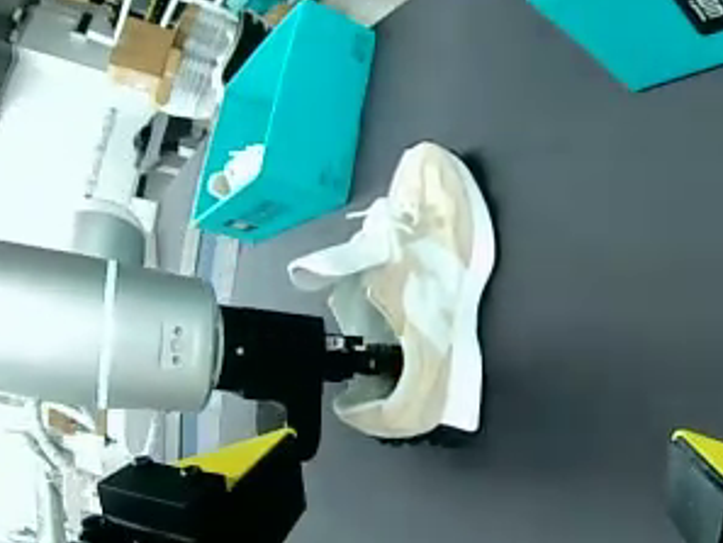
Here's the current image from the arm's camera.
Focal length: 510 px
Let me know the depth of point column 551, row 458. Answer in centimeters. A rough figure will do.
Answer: Around 36 centimeters.
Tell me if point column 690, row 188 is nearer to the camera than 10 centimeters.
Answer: no
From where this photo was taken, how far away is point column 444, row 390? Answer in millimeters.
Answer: Maybe 432 millimeters.
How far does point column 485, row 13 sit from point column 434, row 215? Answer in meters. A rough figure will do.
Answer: Estimated: 0.28 meters.
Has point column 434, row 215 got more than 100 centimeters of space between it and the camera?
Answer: no
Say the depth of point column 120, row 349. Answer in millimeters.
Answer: 289 millimeters.
